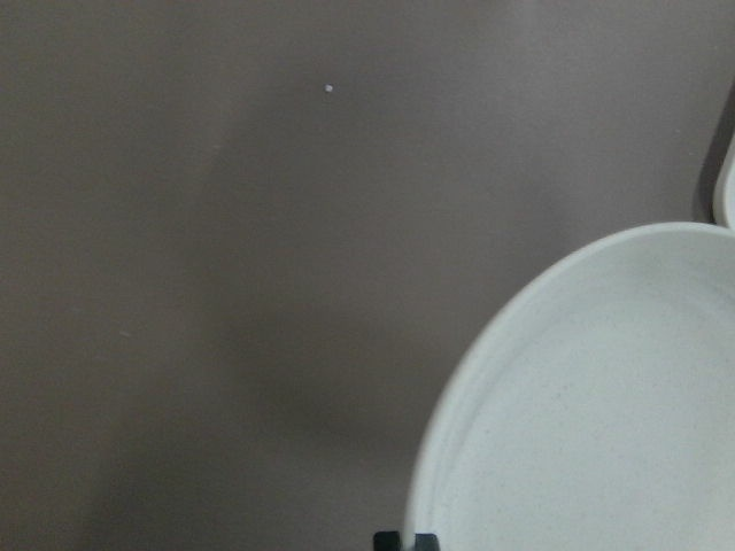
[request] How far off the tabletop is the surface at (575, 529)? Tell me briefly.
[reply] Its height is 0.109m.
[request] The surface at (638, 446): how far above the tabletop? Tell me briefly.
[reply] It's 0.109m up.
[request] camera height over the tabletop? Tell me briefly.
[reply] The camera is at 0.261m.
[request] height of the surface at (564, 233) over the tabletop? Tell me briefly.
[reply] Its height is 0.000m.
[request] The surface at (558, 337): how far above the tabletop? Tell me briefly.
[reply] Its height is 0.106m.
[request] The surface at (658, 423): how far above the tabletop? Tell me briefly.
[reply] Its height is 0.109m.
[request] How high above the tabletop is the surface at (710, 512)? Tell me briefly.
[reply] Its height is 0.113m.
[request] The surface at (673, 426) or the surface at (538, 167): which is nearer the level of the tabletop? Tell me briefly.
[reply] The surface at (538, 167) is lower.
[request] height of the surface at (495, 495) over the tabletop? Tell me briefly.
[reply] It's 0.107m up.
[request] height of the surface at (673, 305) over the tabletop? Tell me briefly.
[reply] Its height is 0.111m.
